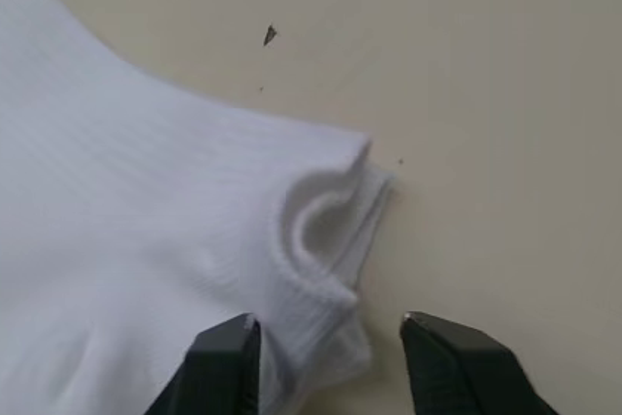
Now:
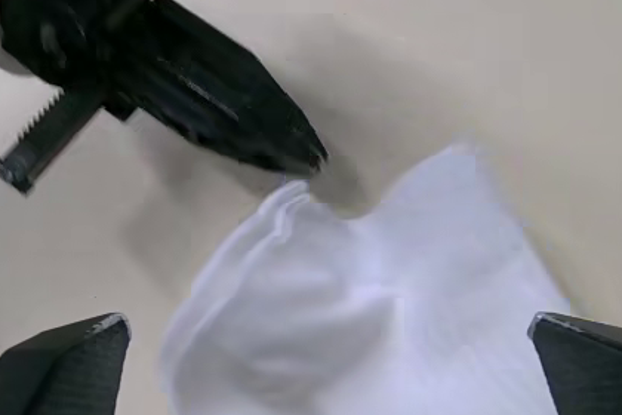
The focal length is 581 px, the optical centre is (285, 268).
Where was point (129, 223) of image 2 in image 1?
out of view
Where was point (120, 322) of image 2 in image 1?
on the gripper
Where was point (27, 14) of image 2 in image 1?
out of view
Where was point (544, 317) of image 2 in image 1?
on the gripper
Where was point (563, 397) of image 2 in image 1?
on the gripper
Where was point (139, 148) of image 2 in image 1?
out of view
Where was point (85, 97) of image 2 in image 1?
out of view
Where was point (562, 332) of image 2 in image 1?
on the gripper
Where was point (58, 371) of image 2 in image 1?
on the gripper
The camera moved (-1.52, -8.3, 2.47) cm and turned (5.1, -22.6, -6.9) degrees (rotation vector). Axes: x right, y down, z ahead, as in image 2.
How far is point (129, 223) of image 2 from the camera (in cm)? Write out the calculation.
Match in image 1: out of view, so can't triangulate
Depth ≈ 25.0 cm
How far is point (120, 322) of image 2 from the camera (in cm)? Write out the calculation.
Match in image 1: it moves with the camera, so can't triangulate
Depth ≈ 10.0 cm
